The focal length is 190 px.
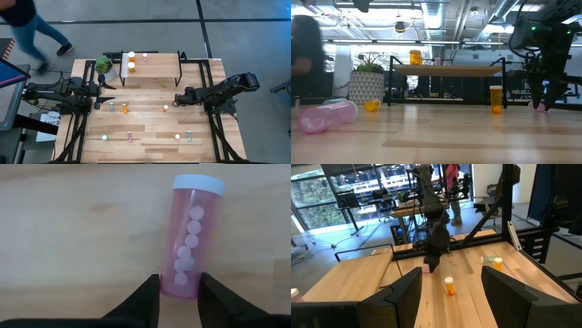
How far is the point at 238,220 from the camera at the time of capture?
0.101m

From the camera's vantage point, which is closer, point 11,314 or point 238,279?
point 238,279

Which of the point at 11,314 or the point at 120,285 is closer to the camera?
the point at 120,285

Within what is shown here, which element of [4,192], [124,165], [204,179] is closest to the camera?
[204,179]

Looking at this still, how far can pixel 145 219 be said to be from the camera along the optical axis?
113 millimetres

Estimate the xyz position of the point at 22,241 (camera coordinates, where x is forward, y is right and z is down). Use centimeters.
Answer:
(13.4, -8.6, -0.3)

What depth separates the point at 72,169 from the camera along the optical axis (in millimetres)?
121

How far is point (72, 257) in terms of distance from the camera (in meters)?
0.126

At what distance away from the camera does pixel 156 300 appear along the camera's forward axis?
84 millimetres

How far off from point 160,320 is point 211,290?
0.166ft

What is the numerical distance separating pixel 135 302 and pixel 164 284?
32 mm

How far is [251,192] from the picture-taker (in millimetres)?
98

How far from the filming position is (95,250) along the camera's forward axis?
0.122 m

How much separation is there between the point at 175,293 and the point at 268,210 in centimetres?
6.9

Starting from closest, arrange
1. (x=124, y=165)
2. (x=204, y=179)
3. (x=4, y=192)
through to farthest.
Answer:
(x=204, y=179), (x=124, y=165), (x=4, y=192)

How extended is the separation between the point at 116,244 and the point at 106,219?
0.017 metres

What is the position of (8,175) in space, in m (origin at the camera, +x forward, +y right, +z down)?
(0.132, -0.092, -0.048)

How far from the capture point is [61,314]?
131mm

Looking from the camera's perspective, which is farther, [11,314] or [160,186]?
[11,314]

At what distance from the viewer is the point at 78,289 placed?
12.7 centimetres

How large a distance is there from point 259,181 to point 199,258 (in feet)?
0.176

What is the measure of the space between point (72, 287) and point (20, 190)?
2.95 inches

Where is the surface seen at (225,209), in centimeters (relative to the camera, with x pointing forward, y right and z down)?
(10.2, 4.6, -2.1)
